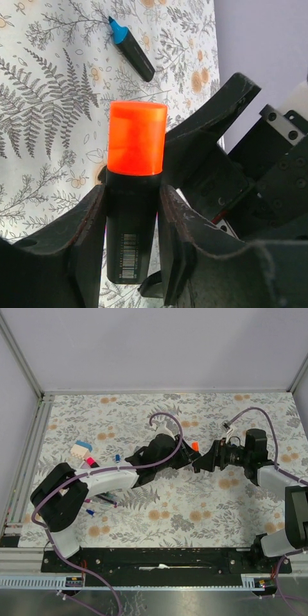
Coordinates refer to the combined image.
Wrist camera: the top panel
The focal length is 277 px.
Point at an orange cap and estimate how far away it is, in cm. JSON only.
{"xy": [137, 147], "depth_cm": 12.5}
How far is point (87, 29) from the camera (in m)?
0.300
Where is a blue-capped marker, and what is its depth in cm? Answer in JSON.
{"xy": [132, 48], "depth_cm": 33.5}
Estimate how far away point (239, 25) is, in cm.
56.7
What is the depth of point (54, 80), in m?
0.268
